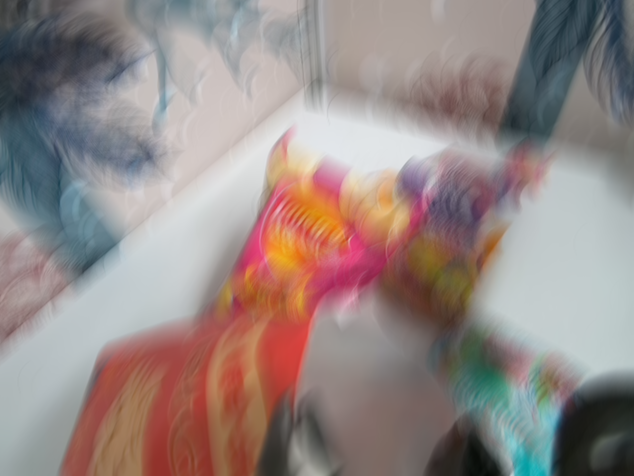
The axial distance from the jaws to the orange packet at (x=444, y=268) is thirty centimetres.
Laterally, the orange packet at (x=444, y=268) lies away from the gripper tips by nineteen centimetres right.
